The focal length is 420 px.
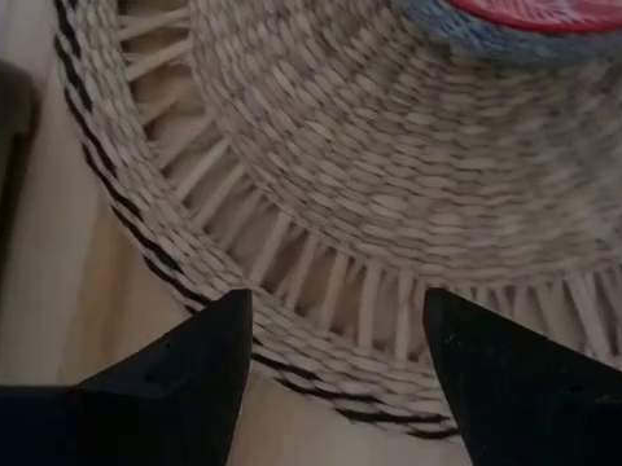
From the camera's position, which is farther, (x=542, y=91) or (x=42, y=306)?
(x=42, y=306)

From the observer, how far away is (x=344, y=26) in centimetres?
17.6

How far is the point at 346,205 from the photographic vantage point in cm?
17.5

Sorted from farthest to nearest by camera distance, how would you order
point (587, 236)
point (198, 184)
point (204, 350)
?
point (198, 184), point (587, 236), point (204, 350)

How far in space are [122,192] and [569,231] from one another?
0.616 feet

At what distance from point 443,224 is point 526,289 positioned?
3.9cm

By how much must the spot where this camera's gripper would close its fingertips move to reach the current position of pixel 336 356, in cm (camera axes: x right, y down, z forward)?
(0.2, 3.3, 6.9)

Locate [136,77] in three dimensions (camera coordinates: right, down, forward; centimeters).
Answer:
(-8.0, -7.1, 19.0)

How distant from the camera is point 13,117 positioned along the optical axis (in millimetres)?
194

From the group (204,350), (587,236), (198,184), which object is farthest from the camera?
(198,184)

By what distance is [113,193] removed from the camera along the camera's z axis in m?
0.191

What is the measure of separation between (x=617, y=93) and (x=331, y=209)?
118 mm

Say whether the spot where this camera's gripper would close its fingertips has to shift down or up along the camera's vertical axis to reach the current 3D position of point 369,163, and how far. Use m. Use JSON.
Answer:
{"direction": "up", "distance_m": 0.049}

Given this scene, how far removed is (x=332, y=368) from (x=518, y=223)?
9.6 cm

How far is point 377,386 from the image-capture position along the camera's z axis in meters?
0.177

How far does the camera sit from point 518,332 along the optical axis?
7.9cm

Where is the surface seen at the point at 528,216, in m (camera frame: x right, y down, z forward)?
(0.085, -0.006, 0.163)

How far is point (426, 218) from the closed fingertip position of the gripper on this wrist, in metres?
0.076

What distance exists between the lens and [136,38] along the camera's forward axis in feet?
0.624

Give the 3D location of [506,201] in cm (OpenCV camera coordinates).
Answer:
(7.7, -1.3, 16.7)

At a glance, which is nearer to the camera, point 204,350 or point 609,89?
point 204,350

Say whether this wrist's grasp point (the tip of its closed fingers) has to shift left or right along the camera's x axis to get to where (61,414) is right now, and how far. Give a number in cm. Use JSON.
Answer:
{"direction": "left", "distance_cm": 3.0}

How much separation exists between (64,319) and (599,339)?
23.3 centimetres

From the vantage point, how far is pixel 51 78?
19.6 cm

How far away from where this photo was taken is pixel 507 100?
0.166 metres

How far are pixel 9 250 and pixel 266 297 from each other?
13.1 centimetres
